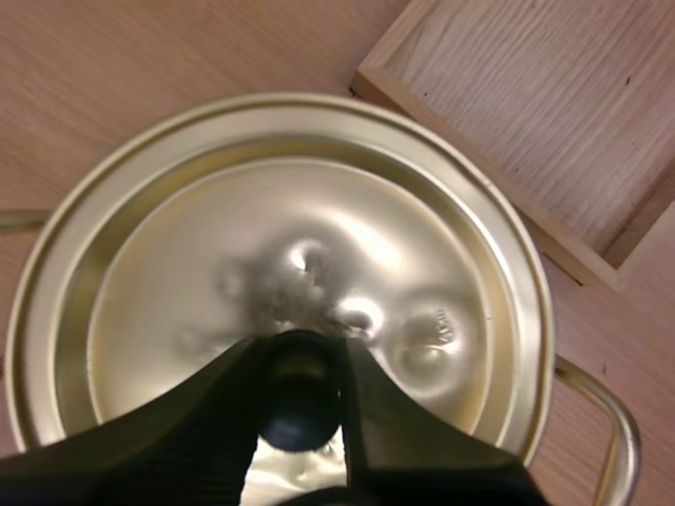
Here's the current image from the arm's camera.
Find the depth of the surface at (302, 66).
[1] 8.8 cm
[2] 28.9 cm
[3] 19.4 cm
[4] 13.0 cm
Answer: [3] 19.4 cm
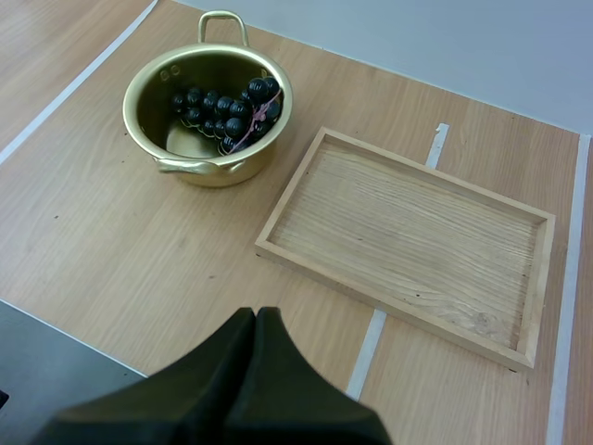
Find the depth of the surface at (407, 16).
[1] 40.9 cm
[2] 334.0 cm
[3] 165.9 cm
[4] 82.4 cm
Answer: [1] 40.9 cm
